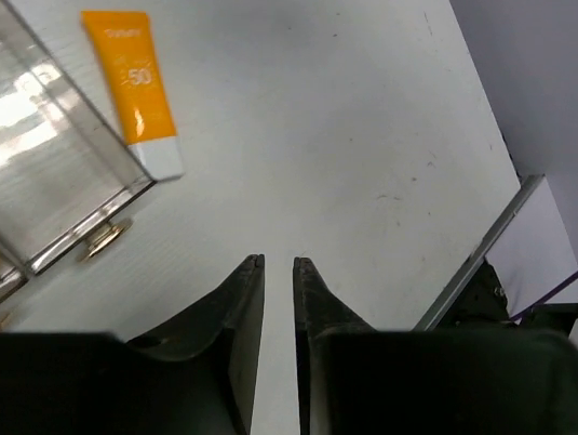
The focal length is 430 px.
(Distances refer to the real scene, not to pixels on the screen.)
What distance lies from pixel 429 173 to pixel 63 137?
361 mm

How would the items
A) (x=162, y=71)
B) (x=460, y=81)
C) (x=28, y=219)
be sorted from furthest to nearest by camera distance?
(x=460, y=81) → (x=162, y=71) → (x=28, y=219)

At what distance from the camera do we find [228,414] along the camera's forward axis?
0.255 ft

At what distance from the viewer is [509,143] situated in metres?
0.61

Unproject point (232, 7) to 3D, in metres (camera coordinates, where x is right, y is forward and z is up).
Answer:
(-0.045, 0.339, 0.169)

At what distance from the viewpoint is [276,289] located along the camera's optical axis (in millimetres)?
359

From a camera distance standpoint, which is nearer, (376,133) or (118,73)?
(118,73)

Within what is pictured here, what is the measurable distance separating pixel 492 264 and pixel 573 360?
0.55 m

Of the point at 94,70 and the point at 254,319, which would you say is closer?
the point at 254,319

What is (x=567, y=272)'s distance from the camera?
648 mm

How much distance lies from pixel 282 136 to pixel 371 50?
0.14 metres

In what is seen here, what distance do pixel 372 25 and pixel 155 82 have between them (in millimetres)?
244

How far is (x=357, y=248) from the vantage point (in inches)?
16.12

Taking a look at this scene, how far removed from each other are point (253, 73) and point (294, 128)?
2.26 inches

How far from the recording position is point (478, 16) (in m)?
0.53

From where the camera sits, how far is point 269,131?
0.36 metres

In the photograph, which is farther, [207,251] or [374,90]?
[374,90]

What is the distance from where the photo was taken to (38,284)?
0.26m

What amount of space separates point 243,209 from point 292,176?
55mm

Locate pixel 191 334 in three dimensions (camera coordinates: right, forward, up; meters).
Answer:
(-0.018, 0.079, -0.022)

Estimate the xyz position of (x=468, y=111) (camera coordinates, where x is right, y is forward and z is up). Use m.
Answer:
(0.218, 0.512, 0.128)

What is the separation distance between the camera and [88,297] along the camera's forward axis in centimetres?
27.9

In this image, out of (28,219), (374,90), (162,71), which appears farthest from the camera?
(374,90)
